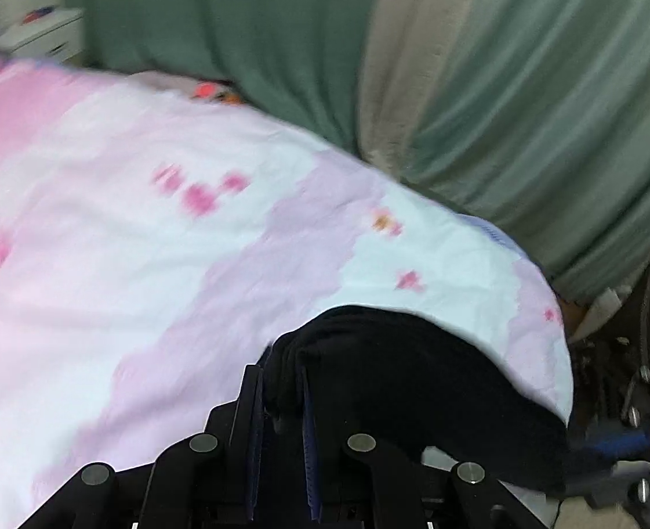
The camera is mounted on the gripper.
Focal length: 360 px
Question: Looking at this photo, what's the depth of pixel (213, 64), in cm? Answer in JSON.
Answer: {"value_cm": 120.6}

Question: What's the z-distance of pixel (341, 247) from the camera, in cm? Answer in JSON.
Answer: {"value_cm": 47.2}

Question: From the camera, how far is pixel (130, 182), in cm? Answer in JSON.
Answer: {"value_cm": 37.9}

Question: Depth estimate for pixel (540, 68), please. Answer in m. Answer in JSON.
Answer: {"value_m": 0.896}

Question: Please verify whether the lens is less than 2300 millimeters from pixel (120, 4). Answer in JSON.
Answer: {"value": true}

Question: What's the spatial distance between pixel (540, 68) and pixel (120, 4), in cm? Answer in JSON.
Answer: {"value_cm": 157.6}

